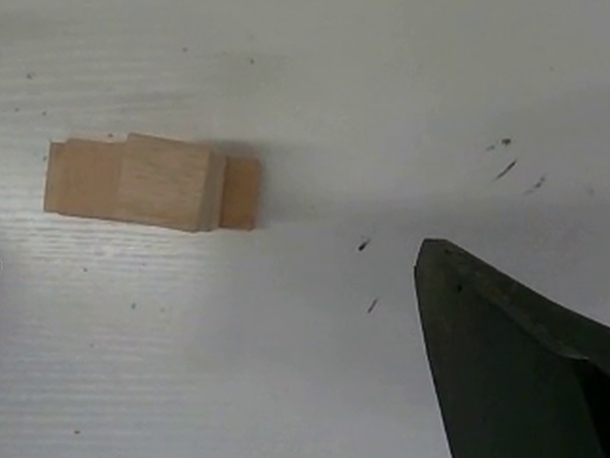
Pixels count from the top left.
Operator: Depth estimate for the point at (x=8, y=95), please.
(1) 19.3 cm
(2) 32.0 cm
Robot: 2
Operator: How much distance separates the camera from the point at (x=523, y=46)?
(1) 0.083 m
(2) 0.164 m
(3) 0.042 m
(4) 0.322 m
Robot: 4
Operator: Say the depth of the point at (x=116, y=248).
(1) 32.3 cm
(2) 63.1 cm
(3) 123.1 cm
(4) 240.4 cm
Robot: 1
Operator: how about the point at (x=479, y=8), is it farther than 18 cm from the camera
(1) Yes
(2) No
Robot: 1
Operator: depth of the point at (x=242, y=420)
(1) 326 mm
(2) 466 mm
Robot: 1
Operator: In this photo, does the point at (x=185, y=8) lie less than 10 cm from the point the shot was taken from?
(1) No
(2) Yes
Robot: 1
